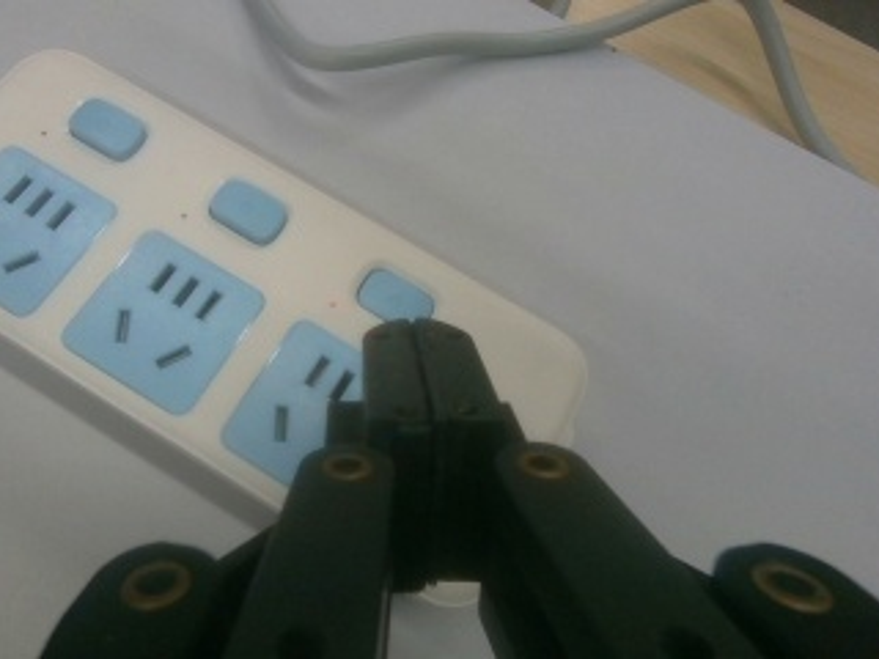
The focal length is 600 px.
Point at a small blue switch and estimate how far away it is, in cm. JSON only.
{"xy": [111, 130], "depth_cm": 14.7}
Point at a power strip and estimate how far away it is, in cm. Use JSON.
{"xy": [152, 256], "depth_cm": 13.9}
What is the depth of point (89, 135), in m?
0.146
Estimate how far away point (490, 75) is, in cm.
20.6
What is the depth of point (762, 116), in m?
0.243
